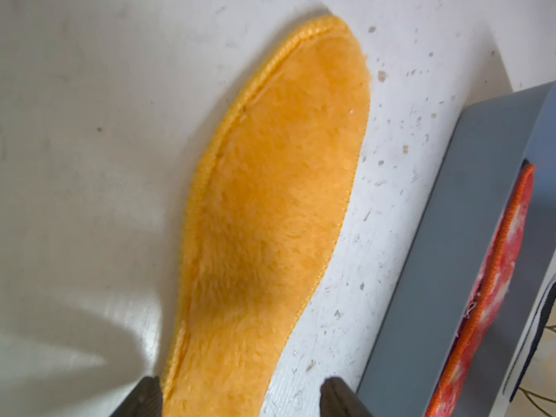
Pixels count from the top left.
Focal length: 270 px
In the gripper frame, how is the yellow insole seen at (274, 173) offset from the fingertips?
Right 1.2 centimeters; up 6.1 centimeters; forward 4.1 centimeters
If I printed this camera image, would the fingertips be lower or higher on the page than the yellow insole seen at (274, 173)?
Lower
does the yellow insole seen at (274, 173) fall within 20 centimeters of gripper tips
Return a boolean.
True
